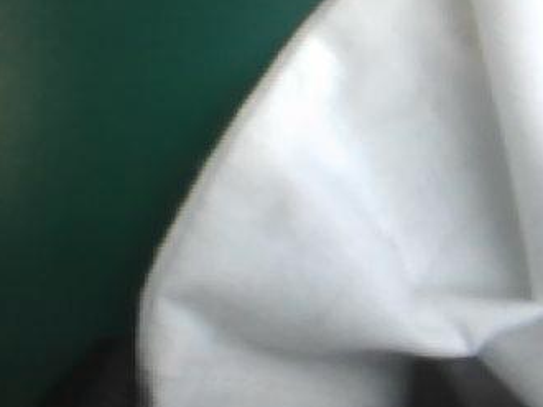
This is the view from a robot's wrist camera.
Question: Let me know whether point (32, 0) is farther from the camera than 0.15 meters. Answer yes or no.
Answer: no

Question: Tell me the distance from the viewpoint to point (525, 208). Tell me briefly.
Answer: 0.109 meters from the camera.

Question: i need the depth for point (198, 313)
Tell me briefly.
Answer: Roughly 0.111 meters.

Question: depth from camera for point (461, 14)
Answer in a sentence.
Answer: I'd estimate 0.102 meters.

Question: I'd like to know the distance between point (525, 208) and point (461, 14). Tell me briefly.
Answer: Just about 0.027 meters.

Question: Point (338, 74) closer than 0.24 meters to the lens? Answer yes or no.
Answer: yes

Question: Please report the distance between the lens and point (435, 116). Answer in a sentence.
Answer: I'd estimate 0.106 meters.

